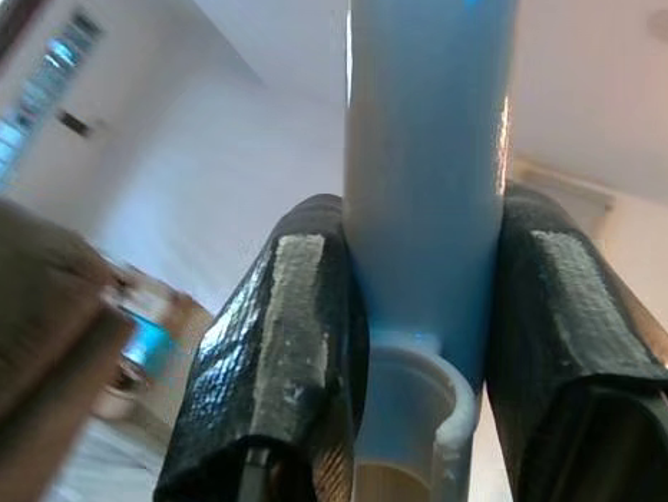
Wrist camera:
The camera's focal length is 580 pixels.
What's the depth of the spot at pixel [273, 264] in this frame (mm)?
about 72 mm

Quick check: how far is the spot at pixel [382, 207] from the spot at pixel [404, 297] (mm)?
about 12 mm

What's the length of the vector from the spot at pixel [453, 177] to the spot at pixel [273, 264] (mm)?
about 25 mm

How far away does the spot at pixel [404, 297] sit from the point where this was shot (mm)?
about 74 mm

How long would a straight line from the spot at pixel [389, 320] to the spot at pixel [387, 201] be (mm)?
about 15 mm

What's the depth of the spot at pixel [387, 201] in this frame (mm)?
about 72 mm

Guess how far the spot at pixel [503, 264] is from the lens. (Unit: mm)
about 75 mm

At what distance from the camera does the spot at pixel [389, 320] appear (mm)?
about 75 mm

